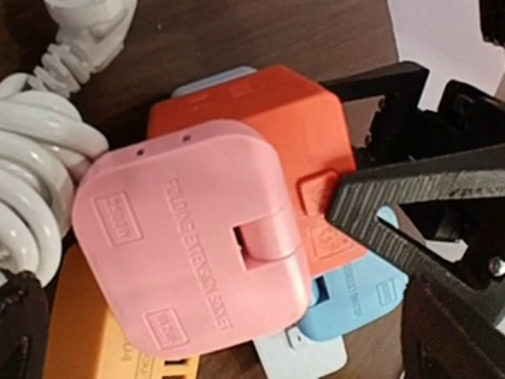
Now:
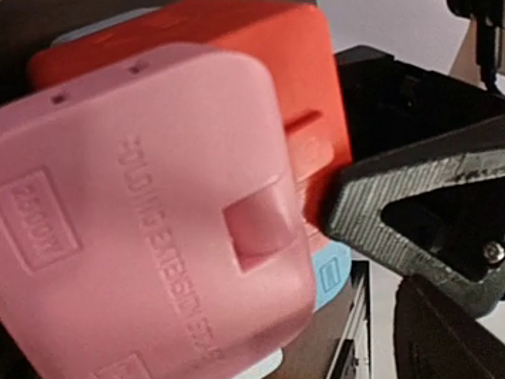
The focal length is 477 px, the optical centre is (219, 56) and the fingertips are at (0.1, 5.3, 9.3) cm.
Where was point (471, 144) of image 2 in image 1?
[470, 167]
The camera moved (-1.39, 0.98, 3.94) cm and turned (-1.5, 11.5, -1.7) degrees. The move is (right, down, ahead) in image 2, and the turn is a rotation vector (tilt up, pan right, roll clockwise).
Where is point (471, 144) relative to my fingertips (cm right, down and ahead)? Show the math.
Match in image 1: (470, 167)
Lens distortion: large, but it mostly cancels out here
Without the rotation = (470, 167) rotated by (1.5, -11.5, 1.7) degrees = (354, 151)
Parallax in x = 354 - 471 = -117 px
Pixels from centre = 354 - 219 = 135 px
Depth = (focal length × move right - pixels from centre × move ahead) / parallax = (477 × (-1.39) - 135 × 3.94) / (-117) = (-663.03 - 531.9) / (-117) = -1194.93 / (-117) = 10.2 cm
Right of the camera ≈ 6.0 cm
Down from the camera ≈ 2.1 cm
Offset = (right, down, depth) - fingertips = (6.0, 2.1, 10.2) - (0.1, 5.3, 9.3) = (5.9, -3.2, 0.9) cm
Is that point where the fingertips would close? no
